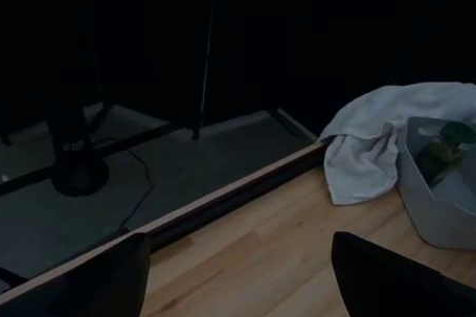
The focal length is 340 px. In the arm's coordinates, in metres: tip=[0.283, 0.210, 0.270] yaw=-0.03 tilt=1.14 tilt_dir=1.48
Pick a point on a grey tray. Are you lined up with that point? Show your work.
Grey tray: pixel (462, 213)
Spot straight below the gripper: below the picture
Gap right in the picture ≈ 0.316 m
Gap up in the picture ≈ 0.205 m
Picture right, in the arm's axes = (cos(yaw), sin(yaw)) = (cos(-0.03), sin(-0.03)) = (1.000, -0.030)
Picture up, in the arm's axes = (-sin(yaw), cos(yaw)) = (0.030, 1.000)
Move = gap right × picture right + gap up × picture up = 0.316 × (1.000, -0.030) + 0.205 × (0.030, 1.000) = (0.322, 0.196) m
Target = tip + move = (0.283, 0.210) + (0.322, 0.196) = (0.605, 0.406) m
Distance to move = √(0.322² + 0.196²) = 0.377 m
Lined up (within 0.02 m)? 0.377 ≥ 0.02, so no
